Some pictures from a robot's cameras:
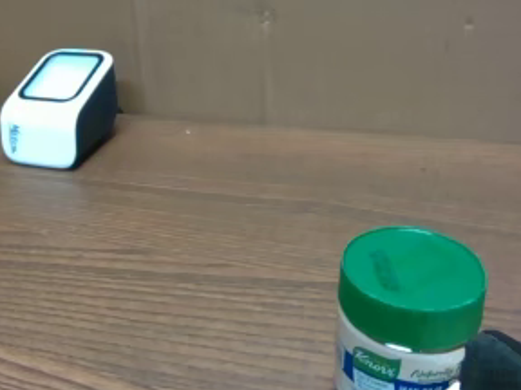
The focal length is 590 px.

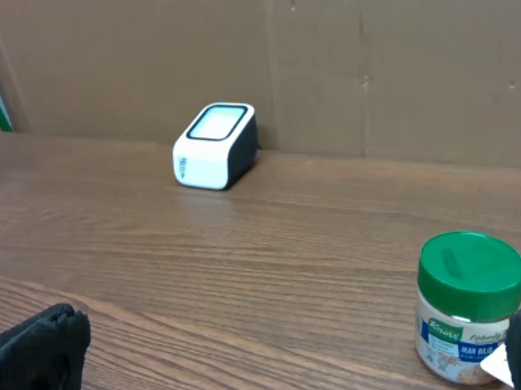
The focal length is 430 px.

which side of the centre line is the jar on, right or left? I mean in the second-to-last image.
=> Right.
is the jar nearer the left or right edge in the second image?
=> Right.
